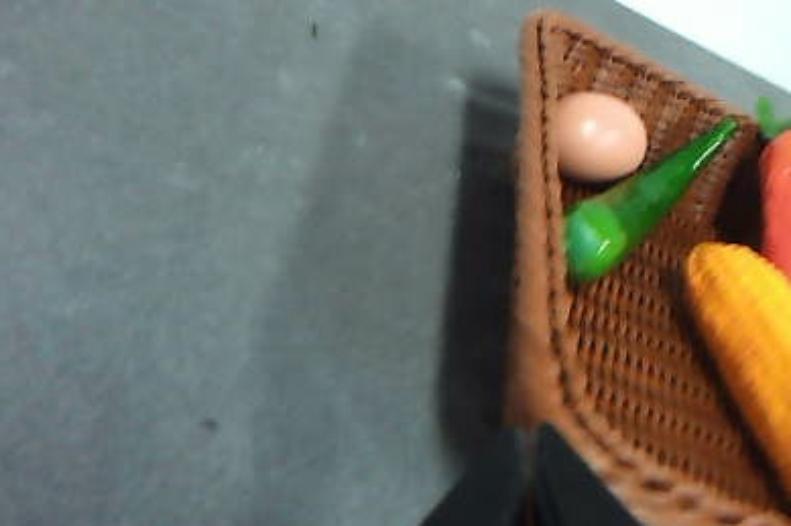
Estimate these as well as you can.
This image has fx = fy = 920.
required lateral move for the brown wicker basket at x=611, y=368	Right.
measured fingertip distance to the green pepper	24.6 cm.
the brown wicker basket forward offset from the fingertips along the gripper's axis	21.1 cm.
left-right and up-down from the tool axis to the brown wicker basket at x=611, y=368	Right by 3.0 cm; down by 10.6 cm.
